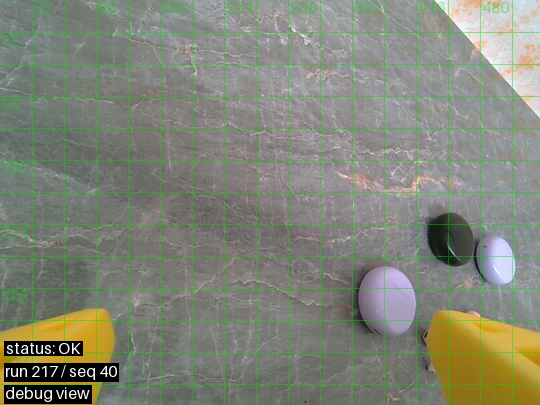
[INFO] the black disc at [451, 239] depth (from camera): 29 cm
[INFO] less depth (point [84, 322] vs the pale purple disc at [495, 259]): Point [84, 322]
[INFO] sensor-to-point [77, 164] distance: 16 cm
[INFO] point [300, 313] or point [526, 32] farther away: Point [526, 32]
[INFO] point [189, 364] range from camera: 17 cm
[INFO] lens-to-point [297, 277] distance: 22 cm
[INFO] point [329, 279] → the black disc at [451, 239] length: 13 cm
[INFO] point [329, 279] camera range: 23 cm
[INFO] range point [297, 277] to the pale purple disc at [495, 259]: 23 cm
